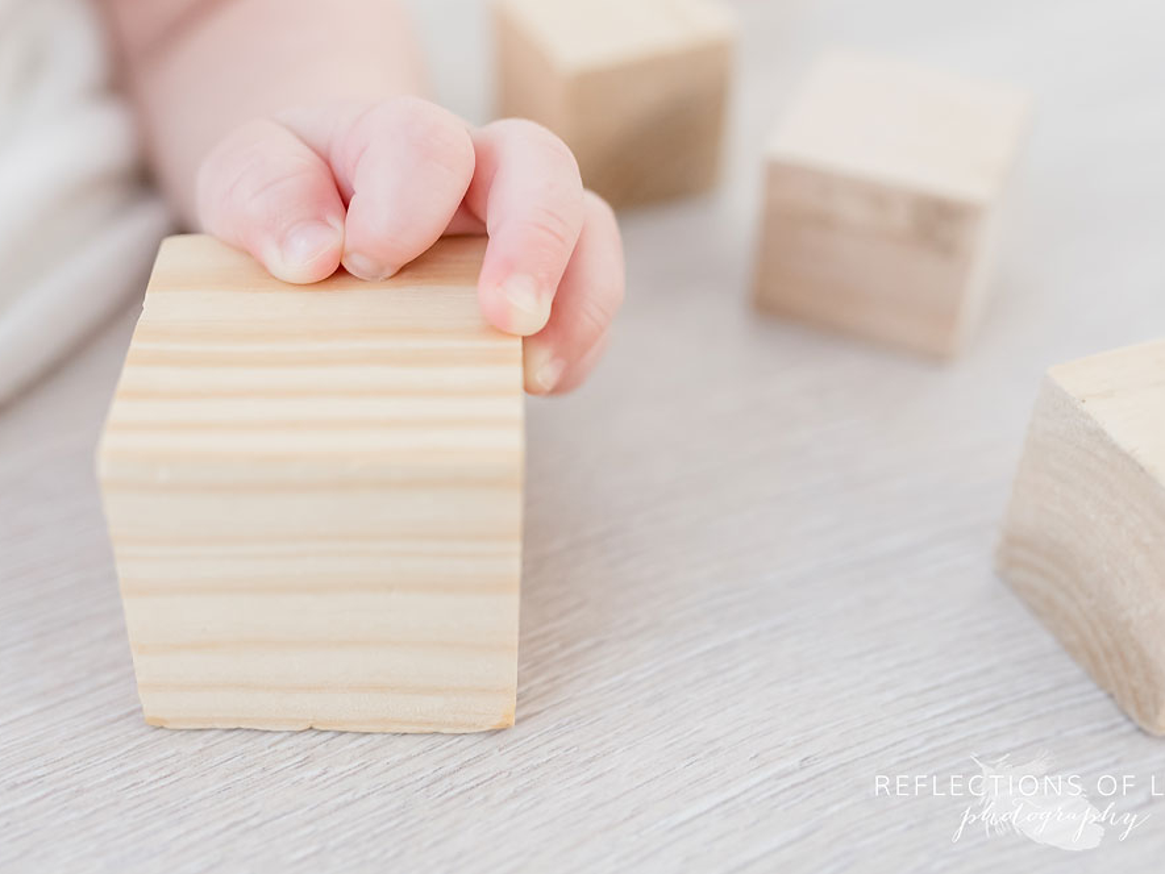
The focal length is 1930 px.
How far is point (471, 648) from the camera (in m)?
0.217
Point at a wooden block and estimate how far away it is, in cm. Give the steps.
Pixel: (316, 498)
Endpoints: (245, 256), (354, 729)
Span in pixels = √((354 − 245)² + (729 − 256)²) = 485 px
Physical span ≈ 5.3 cm
Distance = focal length × physical span / span in pixels = 1930 × 5.3 / 485 = 21.1 cm
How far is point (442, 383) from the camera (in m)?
0.208
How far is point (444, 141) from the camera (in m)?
0.226
